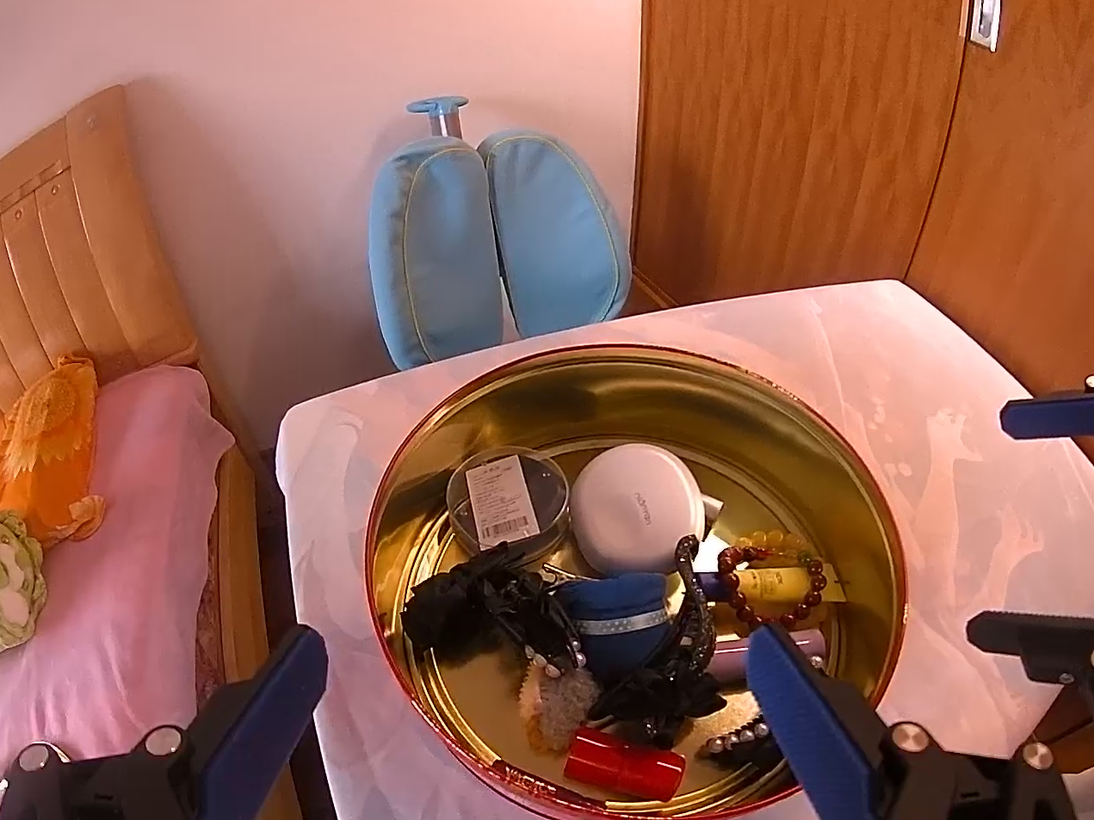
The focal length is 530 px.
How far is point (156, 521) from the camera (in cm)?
62.1
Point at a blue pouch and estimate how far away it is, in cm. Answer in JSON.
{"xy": [618, 618], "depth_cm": 23.6}
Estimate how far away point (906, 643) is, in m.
0.265
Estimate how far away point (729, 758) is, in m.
0.231
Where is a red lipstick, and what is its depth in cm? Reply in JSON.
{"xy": [627, 764], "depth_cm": 21.3}
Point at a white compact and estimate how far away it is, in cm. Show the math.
Location: (639, 510)
Edge pixels: (570, 509), (706, 507)
Span in the image = sqrt((706 - 570)**2 + (509 - 507)**2) = 136 px
True span ~ 8.0 cm
Distance from the camera = focal length * true span / span in the image = 530 * 8.0 / 136 = 31.2 cm
